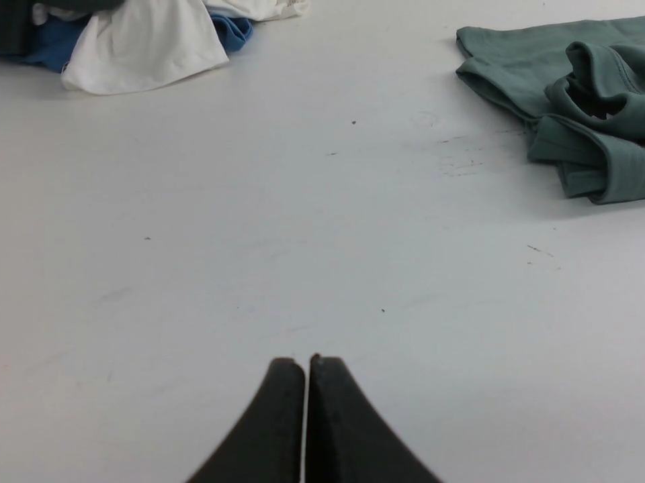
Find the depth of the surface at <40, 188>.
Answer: around 40.9 cm
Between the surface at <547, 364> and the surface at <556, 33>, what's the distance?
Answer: around 38.4 cm
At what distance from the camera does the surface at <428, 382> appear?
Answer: around 27.6 cm
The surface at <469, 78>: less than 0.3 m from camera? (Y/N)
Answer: N
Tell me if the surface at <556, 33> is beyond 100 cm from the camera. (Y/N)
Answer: N
